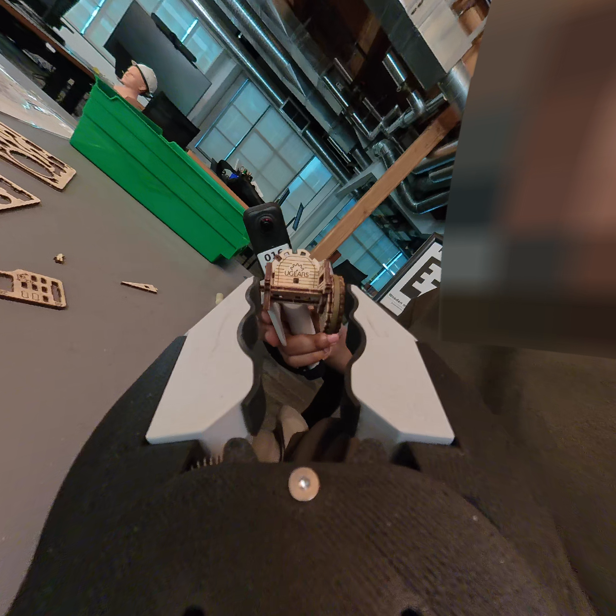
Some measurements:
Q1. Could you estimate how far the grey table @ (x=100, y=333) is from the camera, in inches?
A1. 6.8 in.

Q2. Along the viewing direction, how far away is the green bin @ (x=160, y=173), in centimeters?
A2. 40.6 cm.

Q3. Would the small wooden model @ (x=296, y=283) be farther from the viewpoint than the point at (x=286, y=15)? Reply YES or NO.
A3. NO.

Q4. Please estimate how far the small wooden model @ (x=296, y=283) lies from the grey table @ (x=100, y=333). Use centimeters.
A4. 13.8 cm.

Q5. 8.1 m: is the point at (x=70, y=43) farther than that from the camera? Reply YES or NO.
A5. NO.

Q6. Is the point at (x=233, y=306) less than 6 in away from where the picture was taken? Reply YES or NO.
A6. YES.

